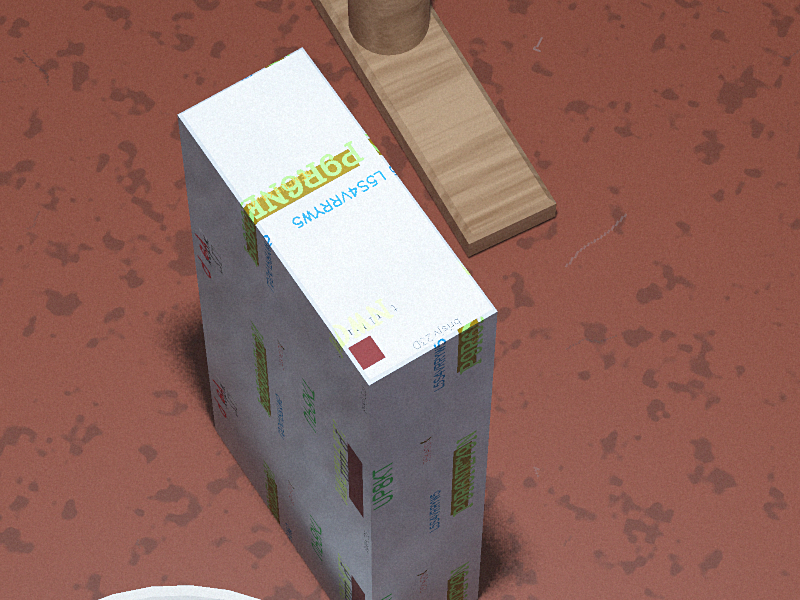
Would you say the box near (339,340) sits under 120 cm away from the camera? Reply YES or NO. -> YES.
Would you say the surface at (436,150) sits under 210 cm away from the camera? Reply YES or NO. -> YES.
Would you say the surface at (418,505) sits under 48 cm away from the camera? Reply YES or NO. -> NO.
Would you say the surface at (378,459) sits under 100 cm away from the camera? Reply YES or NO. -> YES.
